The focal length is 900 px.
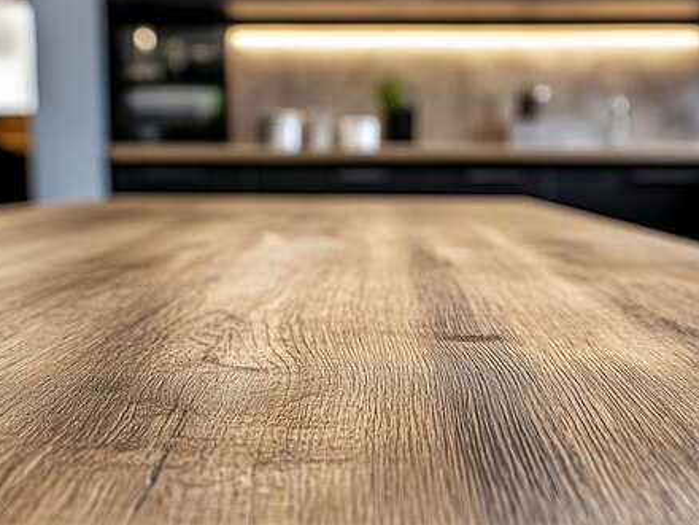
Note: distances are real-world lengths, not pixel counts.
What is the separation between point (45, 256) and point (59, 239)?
8.6 inches

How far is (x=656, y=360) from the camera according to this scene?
1.42 ft

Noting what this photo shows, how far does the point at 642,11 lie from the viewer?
371cm

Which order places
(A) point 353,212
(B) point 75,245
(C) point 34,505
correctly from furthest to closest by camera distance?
(A) point 353,212, (B) point 75,245, (C) point 34,505

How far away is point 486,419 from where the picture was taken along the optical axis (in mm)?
335

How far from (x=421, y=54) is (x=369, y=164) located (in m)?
0.73

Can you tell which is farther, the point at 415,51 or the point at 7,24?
the point at 7,24

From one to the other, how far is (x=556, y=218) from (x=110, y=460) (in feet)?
4.43

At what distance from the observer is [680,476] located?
27 cm

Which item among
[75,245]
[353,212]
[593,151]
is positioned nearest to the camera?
[75,245]

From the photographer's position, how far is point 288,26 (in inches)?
156

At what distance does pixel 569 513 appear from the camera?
9.6 inches

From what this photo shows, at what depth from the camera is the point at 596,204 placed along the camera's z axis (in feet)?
11.5

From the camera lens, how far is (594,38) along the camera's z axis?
3.89 metres

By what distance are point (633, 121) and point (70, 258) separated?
344 centimetres

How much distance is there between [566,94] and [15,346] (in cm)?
373

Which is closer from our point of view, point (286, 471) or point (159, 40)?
point (286, 471)

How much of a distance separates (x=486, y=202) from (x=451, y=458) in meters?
1.81

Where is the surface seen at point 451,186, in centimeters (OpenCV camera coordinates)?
(40, -30, 353)

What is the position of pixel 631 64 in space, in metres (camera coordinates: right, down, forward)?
(1.23, -0.86, 3.89)

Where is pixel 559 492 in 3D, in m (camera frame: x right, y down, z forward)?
(0.06, 0.07, 0.26)

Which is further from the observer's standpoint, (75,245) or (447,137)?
(447,137)

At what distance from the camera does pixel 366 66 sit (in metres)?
3.99
